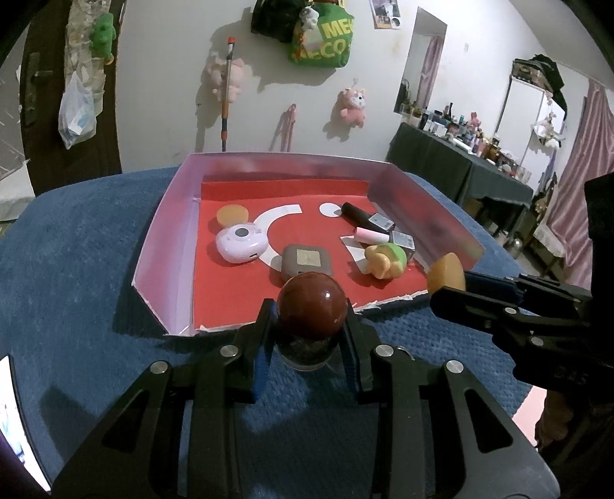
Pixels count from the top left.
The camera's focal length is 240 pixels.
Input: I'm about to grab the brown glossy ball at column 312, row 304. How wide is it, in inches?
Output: Roughly 1.0 in
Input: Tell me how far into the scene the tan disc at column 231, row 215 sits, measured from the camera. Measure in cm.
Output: Roughly 26.0 cm
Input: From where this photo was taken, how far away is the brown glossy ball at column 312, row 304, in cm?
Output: Roughly 7.8 cm
